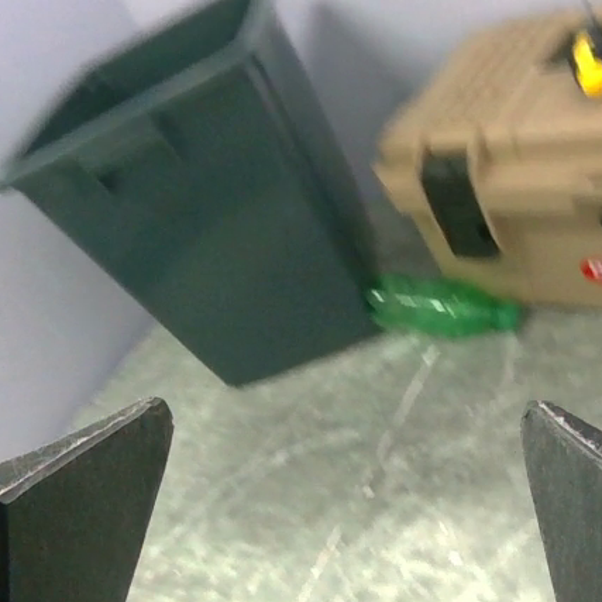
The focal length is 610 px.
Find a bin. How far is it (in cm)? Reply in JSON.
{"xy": [176, 162], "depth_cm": 52.4}
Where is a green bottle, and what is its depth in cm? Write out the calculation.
Position in the image: (443, 309)
Edges: (368, 301), (521, 314)
Size in pixels = sqrt((521 - 368)^2 + (314 - 301)^2) = 154 px
Physical size ≈ 16.5 cm
Distance from the camera = focal length * physical size / size in pixels = 610 * 16.5 / 154 = 65.4 cm
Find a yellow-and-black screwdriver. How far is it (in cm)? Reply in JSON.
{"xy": [592, 59], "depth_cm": 44.0}
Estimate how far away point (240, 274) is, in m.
0.621
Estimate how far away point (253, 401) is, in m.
0.727
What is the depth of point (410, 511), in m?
0.536
